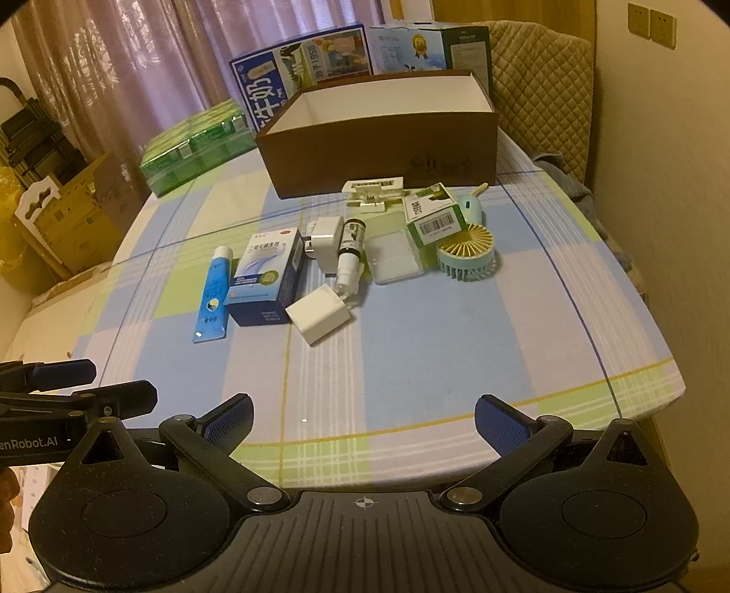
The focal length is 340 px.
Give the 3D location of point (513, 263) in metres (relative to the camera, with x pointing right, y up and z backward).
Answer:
(0.156, 0.055, -0.330)

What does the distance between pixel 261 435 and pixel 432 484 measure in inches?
5.91

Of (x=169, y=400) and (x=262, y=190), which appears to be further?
(x=262, y=190)

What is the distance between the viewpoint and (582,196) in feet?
2.148

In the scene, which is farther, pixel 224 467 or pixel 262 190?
pixel 262 190

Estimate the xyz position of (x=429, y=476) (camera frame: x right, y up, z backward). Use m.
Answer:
(0.050, -0.121, -0.235)

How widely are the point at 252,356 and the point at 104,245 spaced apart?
4.461 ft

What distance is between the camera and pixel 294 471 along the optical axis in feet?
0.838

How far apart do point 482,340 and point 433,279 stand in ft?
0.274

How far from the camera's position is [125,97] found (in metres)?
1.107

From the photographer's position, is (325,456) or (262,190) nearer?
(325,456)

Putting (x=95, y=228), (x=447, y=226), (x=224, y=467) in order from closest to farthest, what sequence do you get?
(x=224, y=467) → (x=447, y=226) → (x=95, y=228)

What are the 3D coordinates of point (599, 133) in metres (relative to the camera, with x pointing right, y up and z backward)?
(0.646, 0.501, -0.669)

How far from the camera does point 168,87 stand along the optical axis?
3.724ft

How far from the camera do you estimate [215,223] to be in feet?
1.602

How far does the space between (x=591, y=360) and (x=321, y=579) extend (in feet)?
0.973

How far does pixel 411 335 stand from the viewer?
306 millimetres

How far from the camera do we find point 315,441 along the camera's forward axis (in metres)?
0.267

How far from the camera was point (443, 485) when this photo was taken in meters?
0.239

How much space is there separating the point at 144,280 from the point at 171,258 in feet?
0.180

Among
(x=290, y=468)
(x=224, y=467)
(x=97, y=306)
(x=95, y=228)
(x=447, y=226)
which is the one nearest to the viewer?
(x=224, y=467)

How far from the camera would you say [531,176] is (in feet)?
1.374

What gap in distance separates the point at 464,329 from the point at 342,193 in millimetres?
262
